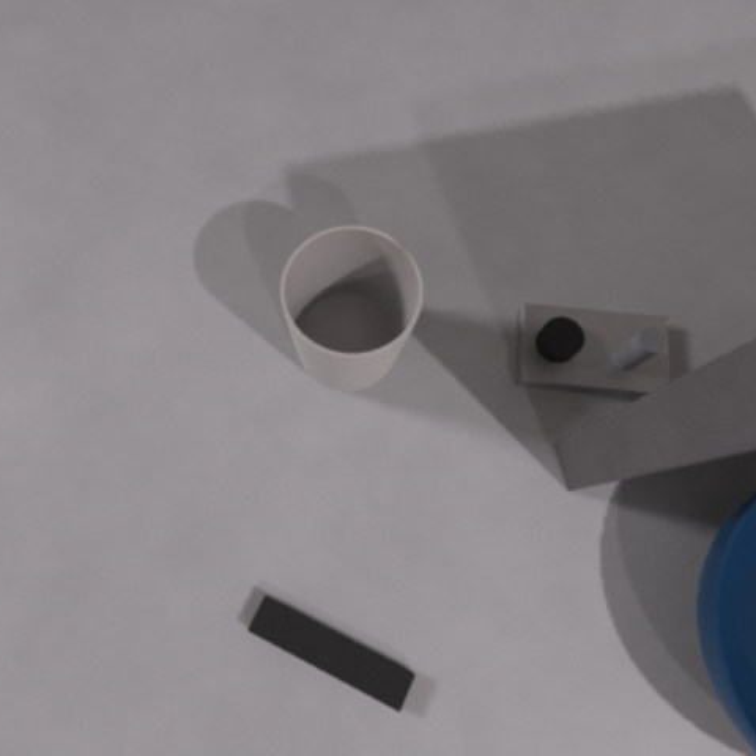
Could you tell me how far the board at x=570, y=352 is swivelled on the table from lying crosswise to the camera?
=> 5 degrees
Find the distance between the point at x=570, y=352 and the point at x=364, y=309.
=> 10.0 centimetres
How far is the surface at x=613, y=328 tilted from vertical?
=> 90 degrees
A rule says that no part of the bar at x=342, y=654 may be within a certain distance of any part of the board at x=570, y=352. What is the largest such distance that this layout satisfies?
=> 14.1 centimetres
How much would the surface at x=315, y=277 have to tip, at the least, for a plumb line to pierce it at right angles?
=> 87 degrees
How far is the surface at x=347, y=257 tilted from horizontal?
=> 87 degrees
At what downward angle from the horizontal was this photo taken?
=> 73 degrees
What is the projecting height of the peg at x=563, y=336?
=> 1.0 centimetres
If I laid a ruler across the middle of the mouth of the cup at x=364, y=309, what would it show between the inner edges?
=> 5.5 centimetres
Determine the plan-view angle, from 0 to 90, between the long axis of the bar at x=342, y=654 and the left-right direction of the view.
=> 25 degrees
